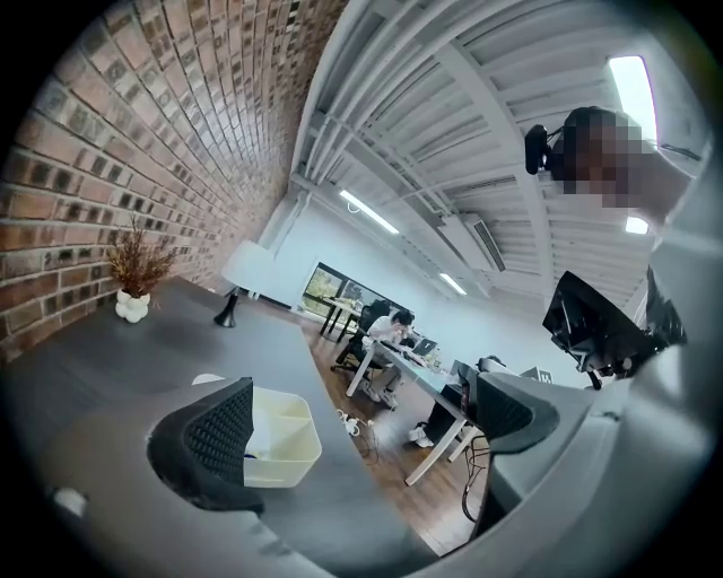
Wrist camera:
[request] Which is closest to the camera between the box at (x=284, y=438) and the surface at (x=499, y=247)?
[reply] The box at (x=284, y=438).
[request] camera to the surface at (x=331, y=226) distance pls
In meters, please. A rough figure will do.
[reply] 3.81 m.
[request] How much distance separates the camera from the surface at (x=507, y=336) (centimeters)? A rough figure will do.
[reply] 347 cm.
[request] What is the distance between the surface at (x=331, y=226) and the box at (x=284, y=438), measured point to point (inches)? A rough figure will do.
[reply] 159 in.
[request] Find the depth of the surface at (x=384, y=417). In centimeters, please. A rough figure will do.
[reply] 167 cm.
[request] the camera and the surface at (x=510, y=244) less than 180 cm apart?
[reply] No.
